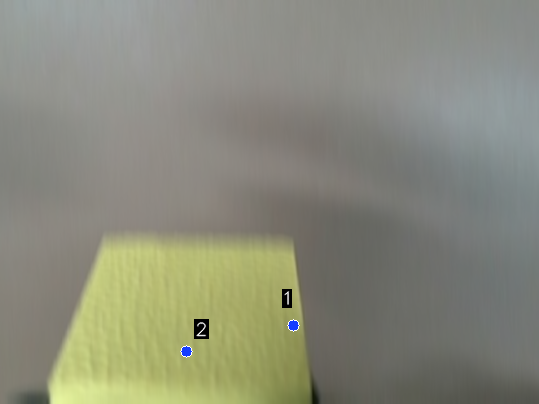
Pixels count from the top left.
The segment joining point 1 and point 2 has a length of three centimetres.
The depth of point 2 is twelve centimetres.
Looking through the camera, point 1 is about thirteen centimetres away.
